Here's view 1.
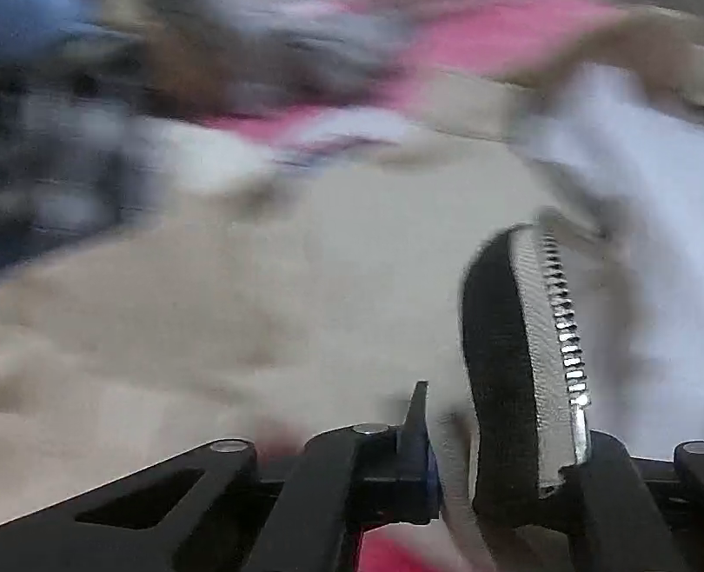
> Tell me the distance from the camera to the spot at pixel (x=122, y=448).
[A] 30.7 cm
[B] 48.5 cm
[A]
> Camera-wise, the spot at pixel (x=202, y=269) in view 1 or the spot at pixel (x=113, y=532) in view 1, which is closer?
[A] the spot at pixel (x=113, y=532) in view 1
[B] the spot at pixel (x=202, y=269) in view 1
[A]
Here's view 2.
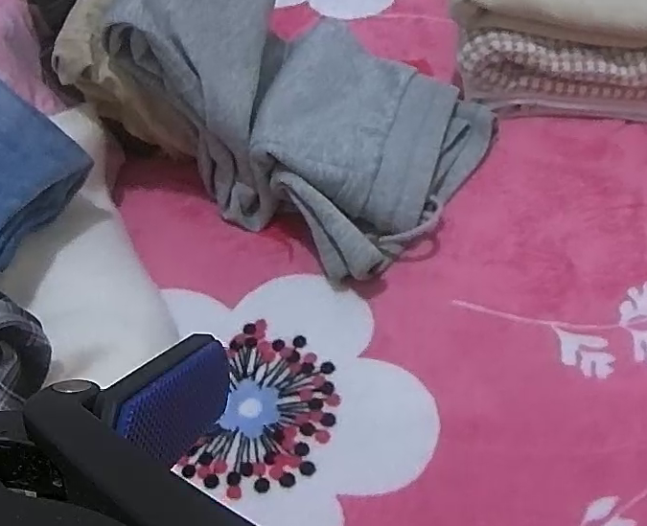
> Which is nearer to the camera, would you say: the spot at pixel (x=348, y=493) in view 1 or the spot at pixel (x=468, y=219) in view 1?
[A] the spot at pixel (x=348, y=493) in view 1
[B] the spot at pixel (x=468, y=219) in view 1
[A]
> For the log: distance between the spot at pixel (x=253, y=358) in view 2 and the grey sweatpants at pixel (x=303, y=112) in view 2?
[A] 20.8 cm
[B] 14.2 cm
[A]
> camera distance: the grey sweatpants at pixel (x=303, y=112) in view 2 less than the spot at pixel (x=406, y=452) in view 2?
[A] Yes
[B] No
[B]
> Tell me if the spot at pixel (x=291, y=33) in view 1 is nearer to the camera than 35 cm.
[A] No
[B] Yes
[A]
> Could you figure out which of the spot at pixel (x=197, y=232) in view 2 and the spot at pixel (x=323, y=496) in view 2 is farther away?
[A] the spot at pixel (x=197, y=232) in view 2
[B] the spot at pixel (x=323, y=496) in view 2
[A]
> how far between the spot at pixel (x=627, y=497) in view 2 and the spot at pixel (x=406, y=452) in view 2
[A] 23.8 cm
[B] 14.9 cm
[B]
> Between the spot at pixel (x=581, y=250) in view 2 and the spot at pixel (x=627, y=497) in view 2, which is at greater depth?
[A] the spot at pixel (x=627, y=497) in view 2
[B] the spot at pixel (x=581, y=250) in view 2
[B]
